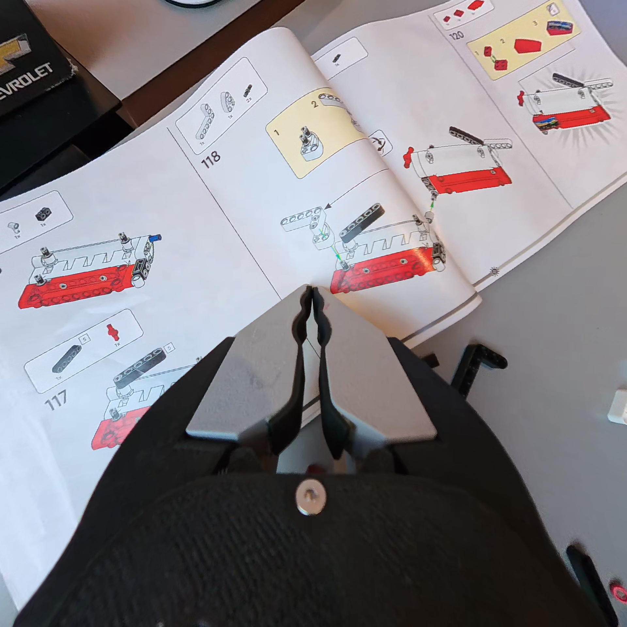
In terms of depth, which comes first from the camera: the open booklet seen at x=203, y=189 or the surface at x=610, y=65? open booklet seen at x=203, y=189
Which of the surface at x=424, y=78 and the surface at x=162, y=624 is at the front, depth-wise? surface at x=162, y=624
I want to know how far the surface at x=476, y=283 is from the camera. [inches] 6.7
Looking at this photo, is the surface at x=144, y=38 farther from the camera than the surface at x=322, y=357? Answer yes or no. Yes.
